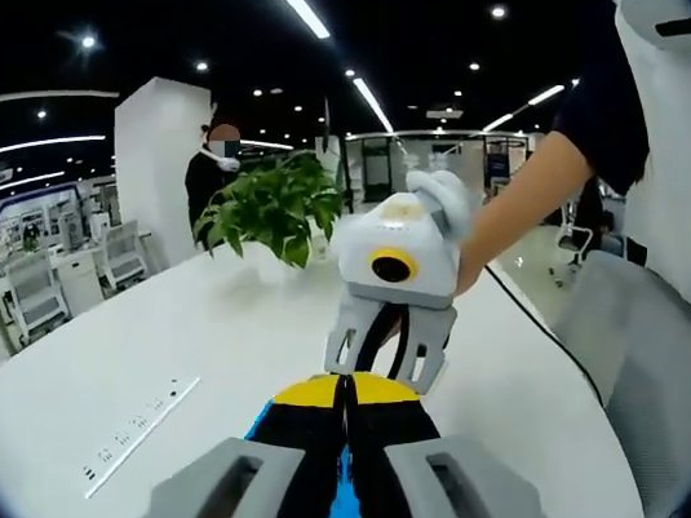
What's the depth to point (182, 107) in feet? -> 8.4ft
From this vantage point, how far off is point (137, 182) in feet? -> 7.9ft
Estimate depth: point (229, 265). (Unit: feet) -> 3.0ft
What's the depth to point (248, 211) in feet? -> 2.0ft
